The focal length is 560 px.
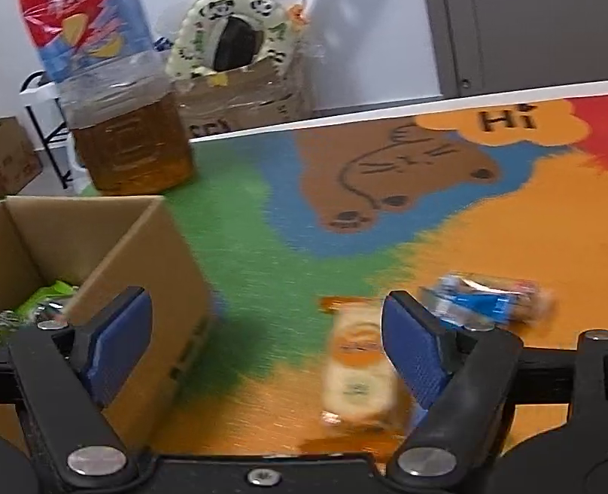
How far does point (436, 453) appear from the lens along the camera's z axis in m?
0.064

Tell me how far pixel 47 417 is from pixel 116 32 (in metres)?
0.434

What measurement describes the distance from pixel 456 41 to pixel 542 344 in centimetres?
173.9

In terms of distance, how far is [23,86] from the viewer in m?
2.042

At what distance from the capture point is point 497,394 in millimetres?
78

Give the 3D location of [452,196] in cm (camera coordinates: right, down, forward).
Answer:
(11.2, -3.6, 41.1)

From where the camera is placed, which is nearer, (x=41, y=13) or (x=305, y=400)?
(x=305, y=400)

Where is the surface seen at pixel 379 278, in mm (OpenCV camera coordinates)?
(49, 21, 361)

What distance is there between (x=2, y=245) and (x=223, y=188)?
0.209 m

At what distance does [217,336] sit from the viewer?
0.353 metres

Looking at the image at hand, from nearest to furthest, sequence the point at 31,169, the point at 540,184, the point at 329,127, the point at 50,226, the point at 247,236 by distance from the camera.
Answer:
1. the point at 50,226
2. the point at 540,184
3. the point at 247,236
4. the point at 329,127
5. the point at 31,169

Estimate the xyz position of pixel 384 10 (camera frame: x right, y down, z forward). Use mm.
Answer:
(284, -797, 1783)

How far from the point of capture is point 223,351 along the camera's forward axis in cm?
34.1

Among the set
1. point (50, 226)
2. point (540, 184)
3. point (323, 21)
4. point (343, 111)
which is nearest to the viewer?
point (50, 226)

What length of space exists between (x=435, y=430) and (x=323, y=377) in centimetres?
24.3

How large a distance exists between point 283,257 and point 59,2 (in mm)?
281

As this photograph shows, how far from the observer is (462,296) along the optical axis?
28.9 cm

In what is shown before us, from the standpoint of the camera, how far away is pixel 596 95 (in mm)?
472

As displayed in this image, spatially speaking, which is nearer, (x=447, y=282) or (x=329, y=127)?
(x=447, y=282)

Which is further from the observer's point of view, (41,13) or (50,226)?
(41,13)

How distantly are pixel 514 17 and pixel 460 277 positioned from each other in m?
1.720

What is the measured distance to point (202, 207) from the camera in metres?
0.485

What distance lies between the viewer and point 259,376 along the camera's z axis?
1.045ft
